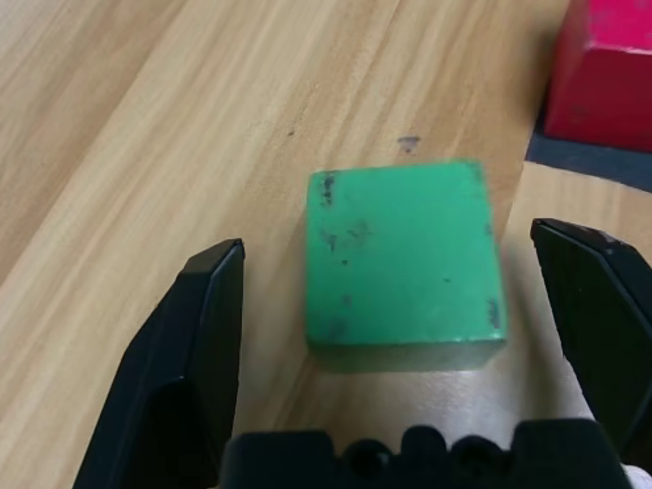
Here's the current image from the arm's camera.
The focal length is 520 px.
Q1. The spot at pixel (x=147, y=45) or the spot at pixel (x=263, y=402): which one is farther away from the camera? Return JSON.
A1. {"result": "spot at pixel (x=147, y=45)"}

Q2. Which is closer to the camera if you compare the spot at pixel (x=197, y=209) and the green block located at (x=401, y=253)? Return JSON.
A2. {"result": "green block located at (x=401, y=253)"}

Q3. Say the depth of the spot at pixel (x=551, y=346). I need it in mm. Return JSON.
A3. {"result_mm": 136}

